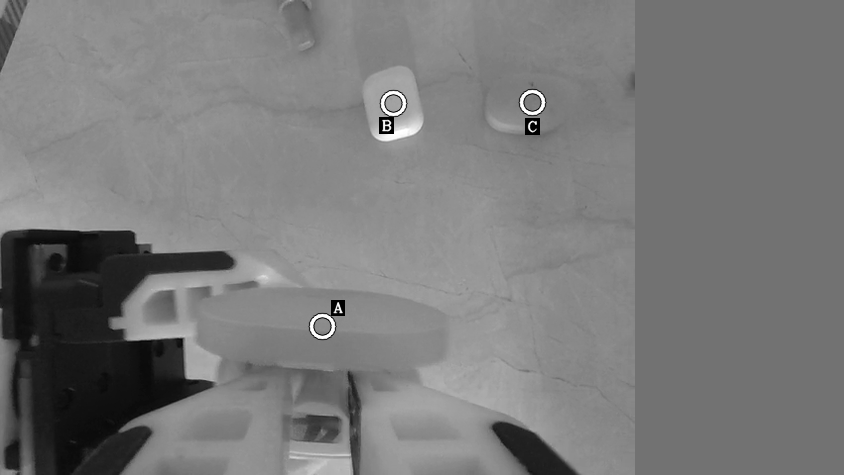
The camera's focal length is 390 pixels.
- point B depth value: 12 inches
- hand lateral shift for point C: 6 inches right
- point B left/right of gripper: Right
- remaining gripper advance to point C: 9 inches
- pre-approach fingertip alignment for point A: 0 inches right, then 1 inch up
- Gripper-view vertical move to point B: Up
